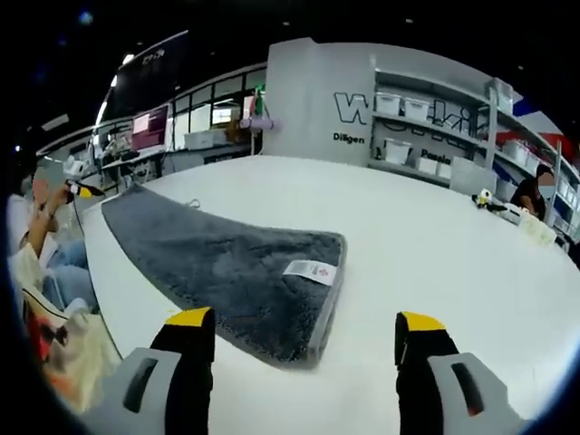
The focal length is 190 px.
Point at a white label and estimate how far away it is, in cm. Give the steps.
Pixel: (310, 270)
Endpoints: (288, 264), (335, 277)
Size in the image = sqrt((335 - 288)^2 + (277 - 264)^2) = 49 px
Actual size: about 5.2 cm
Depth = focal length * actual size / size in the image = 190 * 5.2 / 49 = 20.2 cm
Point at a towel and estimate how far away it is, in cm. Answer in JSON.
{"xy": [227, 267], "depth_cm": 20.4}
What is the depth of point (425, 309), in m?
0.171
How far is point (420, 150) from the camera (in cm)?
211.3
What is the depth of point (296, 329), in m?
0.137
